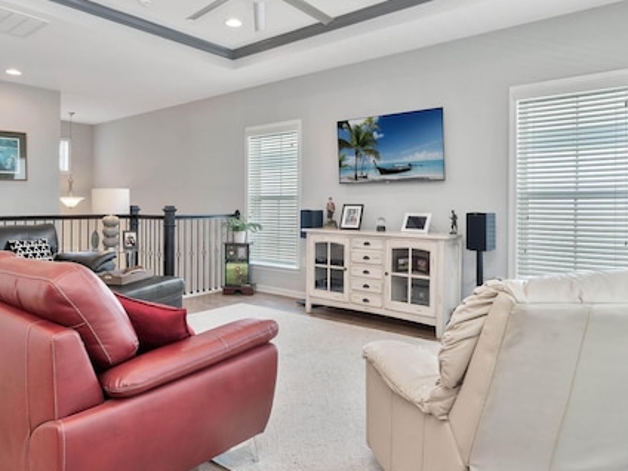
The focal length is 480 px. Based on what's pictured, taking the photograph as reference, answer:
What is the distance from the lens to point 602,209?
3858 millimetres

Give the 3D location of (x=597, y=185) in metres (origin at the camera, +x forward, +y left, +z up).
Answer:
(3.87, -2.22, 0.39)

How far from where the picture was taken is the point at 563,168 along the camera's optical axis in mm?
4023

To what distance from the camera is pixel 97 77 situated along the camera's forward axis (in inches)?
227

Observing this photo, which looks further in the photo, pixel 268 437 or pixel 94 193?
pixel 94 193

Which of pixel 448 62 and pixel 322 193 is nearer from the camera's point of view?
pixel 448 62

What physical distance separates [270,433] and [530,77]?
3.56 meters

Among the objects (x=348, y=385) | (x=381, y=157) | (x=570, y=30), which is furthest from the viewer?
(x=381, y=157)

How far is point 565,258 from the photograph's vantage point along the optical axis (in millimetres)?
4035

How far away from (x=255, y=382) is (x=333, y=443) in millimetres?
644

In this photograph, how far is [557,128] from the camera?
13.3ft

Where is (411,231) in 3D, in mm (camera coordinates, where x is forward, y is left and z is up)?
(4639, -921, 35)

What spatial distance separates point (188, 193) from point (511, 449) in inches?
254

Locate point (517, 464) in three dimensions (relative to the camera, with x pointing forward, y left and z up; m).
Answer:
(1.47, -0.61, -0.69)

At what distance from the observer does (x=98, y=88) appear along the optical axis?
628cm

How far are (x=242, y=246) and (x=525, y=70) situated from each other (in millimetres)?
3735

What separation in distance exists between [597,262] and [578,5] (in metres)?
2.00

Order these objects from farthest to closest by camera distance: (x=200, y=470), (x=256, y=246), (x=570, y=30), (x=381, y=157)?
(x=256, y=246)
(x=381, y=157)
(x=570, y=30)
(x=200, y=470)

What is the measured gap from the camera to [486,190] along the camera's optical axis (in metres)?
4.43

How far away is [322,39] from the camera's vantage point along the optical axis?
467 centimetres

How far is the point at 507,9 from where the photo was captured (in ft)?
12.6

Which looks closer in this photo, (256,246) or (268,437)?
(268,437)

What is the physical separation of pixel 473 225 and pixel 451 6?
1784 millimetres
